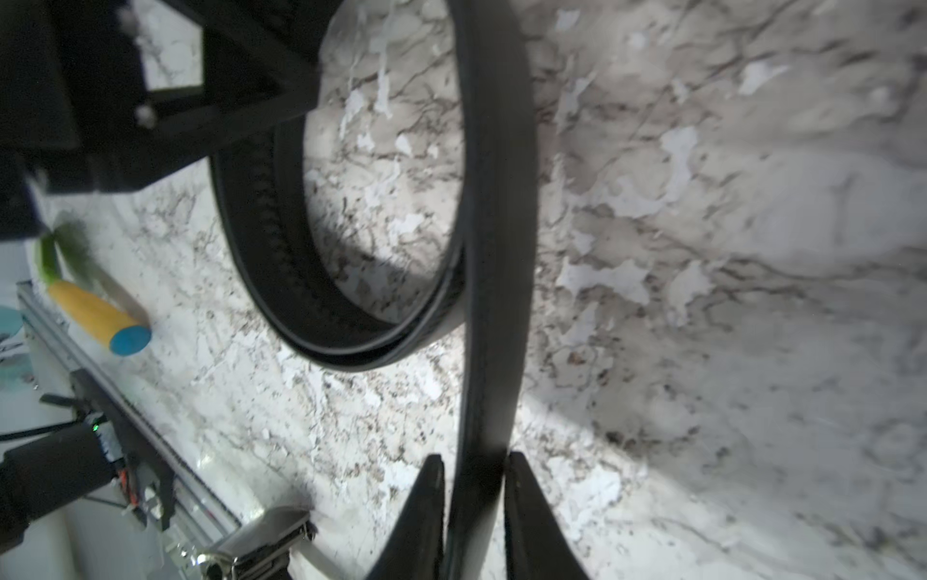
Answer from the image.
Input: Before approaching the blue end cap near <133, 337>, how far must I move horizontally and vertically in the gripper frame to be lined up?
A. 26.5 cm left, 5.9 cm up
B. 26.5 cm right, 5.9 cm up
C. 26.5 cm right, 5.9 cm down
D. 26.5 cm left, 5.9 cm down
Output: D
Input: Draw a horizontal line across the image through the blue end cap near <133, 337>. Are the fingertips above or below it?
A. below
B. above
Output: A
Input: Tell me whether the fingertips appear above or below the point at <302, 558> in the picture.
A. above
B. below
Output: A
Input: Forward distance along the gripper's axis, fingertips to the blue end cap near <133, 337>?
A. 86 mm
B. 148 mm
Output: B
